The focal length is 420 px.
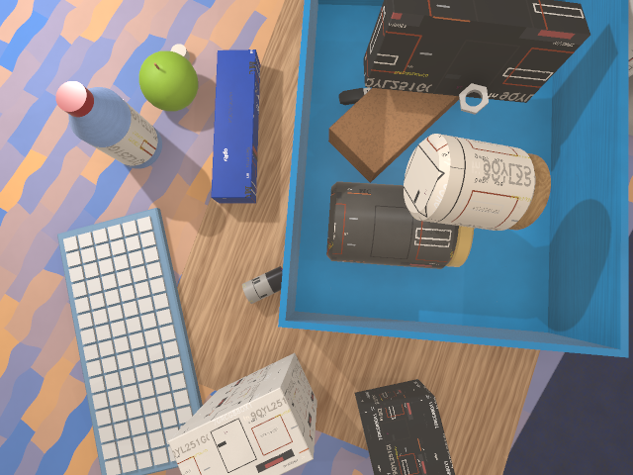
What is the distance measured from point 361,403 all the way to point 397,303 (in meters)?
0.120

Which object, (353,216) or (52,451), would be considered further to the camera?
(52,451)

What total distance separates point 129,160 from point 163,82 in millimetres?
100

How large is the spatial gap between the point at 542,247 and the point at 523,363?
13.4 centimetres

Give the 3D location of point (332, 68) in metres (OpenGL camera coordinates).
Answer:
(0.020, 0.211, -0.522)

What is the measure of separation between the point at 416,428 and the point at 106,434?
0.348 metres

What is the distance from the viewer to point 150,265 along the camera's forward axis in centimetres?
48.7

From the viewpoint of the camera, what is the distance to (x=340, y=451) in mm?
478

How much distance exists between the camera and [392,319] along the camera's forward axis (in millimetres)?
489

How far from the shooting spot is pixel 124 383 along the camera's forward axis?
0.474 meters

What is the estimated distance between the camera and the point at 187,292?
1.640 ft

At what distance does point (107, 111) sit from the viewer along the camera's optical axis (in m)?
0.404

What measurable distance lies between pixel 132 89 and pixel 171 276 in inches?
9.88

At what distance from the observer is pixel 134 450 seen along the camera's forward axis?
46.9cm

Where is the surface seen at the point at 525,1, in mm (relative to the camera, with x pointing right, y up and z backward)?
(189, 213, -387)

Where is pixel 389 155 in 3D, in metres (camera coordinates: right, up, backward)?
(0.079, 0.090, -0.462)

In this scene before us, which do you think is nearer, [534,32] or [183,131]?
[534,32]

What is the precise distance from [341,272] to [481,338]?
175 millimetres

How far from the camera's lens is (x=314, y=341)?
0.491 metres

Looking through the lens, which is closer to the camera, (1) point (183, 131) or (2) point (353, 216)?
(2) point (353, 216)

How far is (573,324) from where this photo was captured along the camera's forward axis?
0.438 meters
